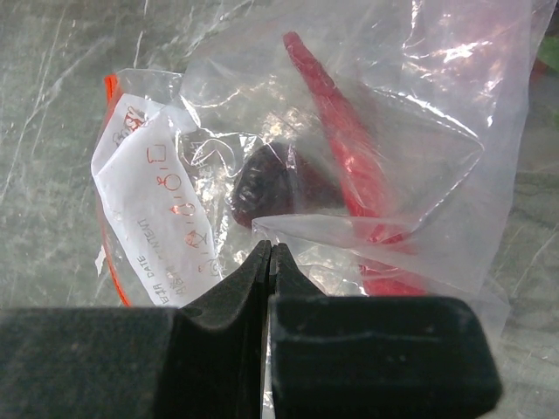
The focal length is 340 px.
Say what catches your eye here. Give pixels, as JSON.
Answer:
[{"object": "clear zip-top bag", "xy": [437, 131]}]

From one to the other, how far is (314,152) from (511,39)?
11.0 cm

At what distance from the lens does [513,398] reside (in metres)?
0.160

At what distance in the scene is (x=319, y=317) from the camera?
0.036 metres

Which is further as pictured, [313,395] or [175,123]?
[175,123]

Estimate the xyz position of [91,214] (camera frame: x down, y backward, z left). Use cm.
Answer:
(0.7, -31.2, 17.8)

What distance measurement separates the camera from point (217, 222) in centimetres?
19.4

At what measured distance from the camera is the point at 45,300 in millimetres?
347

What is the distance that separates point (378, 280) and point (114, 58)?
0.933ft

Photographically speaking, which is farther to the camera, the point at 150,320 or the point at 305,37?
the point at 305,37

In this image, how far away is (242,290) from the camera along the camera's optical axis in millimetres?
86

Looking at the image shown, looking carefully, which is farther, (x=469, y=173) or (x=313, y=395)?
(x=469, y=173)

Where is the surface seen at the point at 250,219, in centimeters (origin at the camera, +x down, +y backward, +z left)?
(0.7, -19.5, 2.0)

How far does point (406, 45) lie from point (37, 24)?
0.382m

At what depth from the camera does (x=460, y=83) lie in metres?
0.172

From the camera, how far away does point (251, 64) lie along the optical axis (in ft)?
0.740

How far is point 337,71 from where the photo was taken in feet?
0.658
